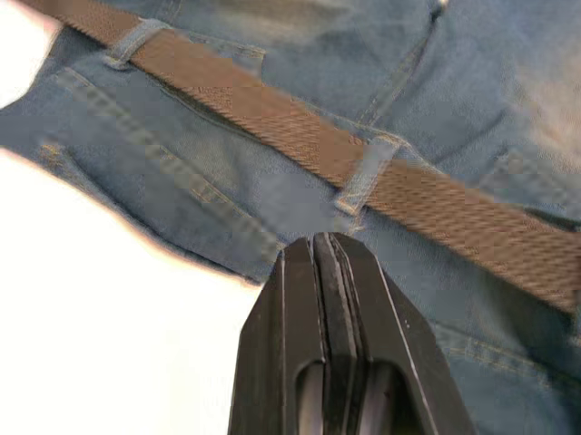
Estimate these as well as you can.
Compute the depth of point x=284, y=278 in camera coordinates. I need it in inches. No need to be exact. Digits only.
3
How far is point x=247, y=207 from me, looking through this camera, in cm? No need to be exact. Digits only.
18
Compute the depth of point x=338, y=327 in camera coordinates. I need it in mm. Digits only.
61
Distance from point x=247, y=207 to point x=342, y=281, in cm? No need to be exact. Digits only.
12
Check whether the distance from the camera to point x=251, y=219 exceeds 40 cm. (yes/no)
No
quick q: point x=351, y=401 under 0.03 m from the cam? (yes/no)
No
